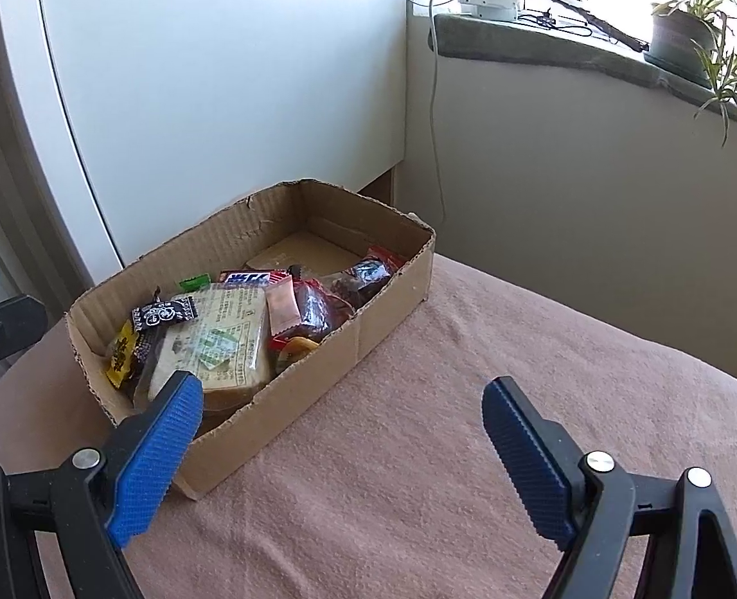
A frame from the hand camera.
nearer item, point (418, 1) vs point (394, 253): Point (394, 253)
point (534, 157) depth value: 0.639 m
sensor-to-point (348, 506) distance: 0.214 m
estimated depth of point (405, 112): 0.737 m
point (186, 200) range from camera: 0.408 m
viewer distance to point (18, 165): 0.296 m
